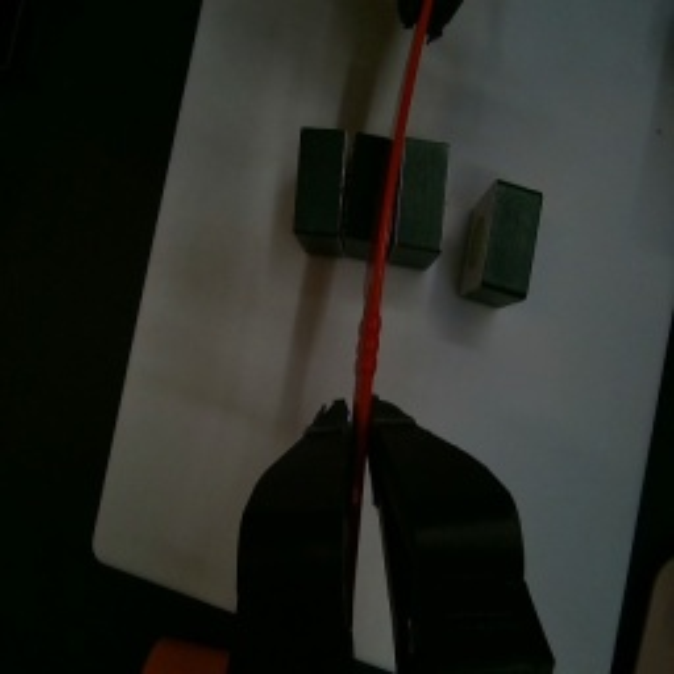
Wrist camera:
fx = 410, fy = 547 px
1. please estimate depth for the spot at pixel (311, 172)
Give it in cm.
16.6 centimetres
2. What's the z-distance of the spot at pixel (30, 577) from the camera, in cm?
19.9 centimetres
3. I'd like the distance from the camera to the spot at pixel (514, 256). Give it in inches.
6.5 inches
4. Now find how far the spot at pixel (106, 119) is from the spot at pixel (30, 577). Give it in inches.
6.8 inches
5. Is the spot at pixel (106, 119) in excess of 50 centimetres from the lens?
no
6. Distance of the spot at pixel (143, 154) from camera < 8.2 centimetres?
no
